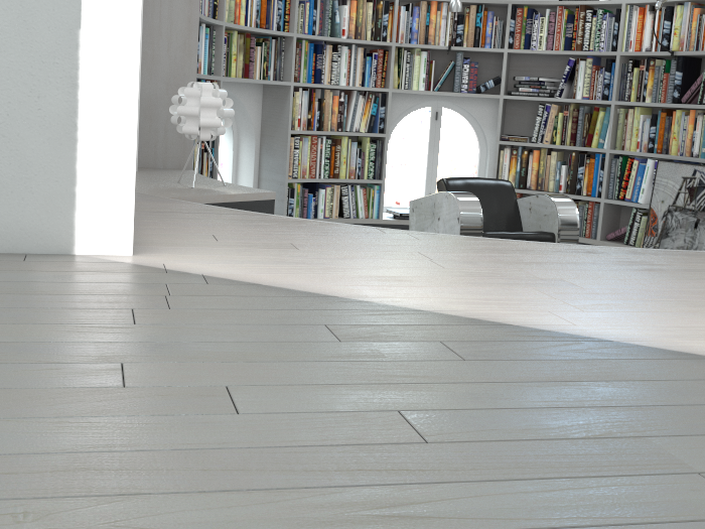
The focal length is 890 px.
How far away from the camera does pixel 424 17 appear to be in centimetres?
743

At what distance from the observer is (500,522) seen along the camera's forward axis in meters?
1.09

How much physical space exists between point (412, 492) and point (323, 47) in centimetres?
642

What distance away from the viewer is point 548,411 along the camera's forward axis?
150cm

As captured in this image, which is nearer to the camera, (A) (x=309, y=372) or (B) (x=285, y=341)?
(A) (x=309, y=372)

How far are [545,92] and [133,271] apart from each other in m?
5.73

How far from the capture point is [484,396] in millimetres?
1546

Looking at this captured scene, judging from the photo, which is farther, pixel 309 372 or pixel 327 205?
pixel 327 205

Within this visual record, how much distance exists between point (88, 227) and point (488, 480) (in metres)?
1.64

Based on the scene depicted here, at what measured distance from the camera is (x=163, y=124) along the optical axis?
208 inches

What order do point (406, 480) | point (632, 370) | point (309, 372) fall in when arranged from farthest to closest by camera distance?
1. point (632, 370)
2. point (309, 372)
3. point (406, 480)

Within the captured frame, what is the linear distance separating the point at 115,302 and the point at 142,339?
0.30 m

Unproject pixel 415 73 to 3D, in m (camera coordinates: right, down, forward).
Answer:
(0.53, -1.62, 7.53)

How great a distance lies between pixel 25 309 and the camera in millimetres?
1867

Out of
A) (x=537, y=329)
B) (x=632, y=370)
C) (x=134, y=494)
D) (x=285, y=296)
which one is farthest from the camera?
(x=285, y=296)

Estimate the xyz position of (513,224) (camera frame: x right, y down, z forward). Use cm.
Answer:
(104, -26, 589)

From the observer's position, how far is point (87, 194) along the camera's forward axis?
97.6 inches

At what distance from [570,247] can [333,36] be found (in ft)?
14.6

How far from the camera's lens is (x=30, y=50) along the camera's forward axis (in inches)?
93.0

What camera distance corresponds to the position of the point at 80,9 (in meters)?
2.38

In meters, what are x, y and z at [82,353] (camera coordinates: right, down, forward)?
(-0.49, 0.16, 1.60)

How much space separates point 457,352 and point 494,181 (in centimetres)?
430
